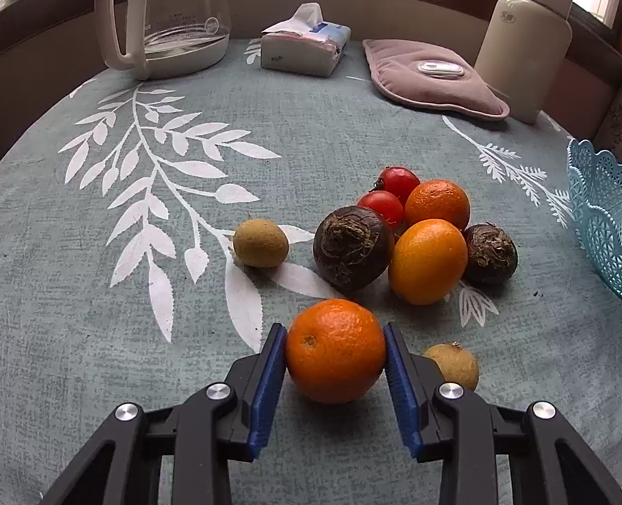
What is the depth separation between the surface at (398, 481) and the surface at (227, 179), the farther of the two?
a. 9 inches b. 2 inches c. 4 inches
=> c
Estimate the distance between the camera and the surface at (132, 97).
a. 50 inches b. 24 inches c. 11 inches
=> c
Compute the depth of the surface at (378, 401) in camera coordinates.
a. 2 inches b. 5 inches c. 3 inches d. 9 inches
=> b
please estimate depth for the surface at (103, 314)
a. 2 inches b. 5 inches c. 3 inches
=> b
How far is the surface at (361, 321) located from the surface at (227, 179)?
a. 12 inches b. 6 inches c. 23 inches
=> b
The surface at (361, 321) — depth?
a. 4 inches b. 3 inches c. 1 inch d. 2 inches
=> a
